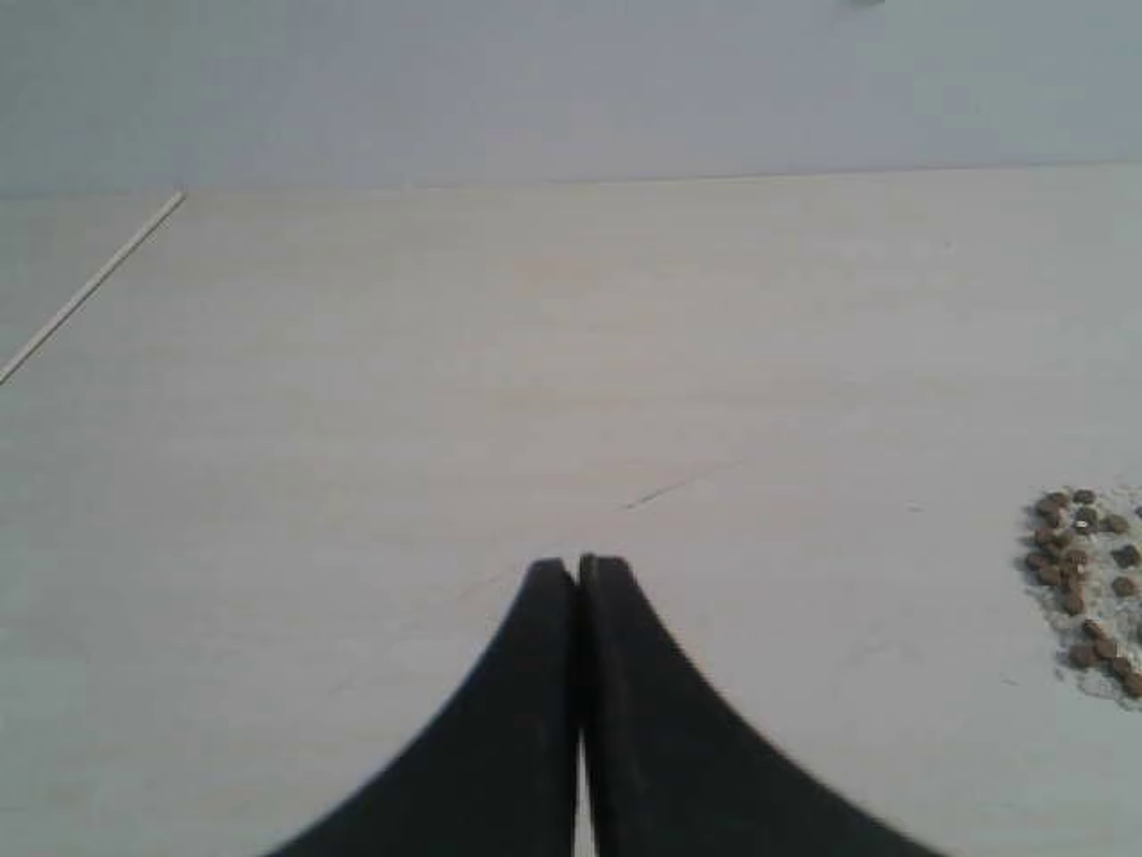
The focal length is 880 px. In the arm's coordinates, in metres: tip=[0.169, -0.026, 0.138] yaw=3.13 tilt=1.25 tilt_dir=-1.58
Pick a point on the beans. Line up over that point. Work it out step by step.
Beans: pixel (1075, 602)
Where the gripper would land: below the image
Gap right in the image ≈ 0.179 m
Gap up in the image ≈ 0.129 m
Image right, in the arm's axes = (cos(yaw), sin(yaw)) = (cos(3.13), sin(3.13)) = (-1.000, 0.012)
Image up, in the arm's axes = (-sin(yaw), cos(yaw)) = (-0.012, -1.000)
Move = gap right × image right + gap up × image up = 0.179 × (-1.000, 0.012) + 0.129 × (-0.012, -1.000) = (-0.181, -0.127) m
New position = tip + move = (0.169, -0.026) + (-0.181, -0.127) = (-0.012, -0.153) m
Distance to move = √((-0.181)² + (-0.127)²) = 0.221 m
Lined up before the move (within 0.02 m)? 0.221 ≥ 0.02, so no
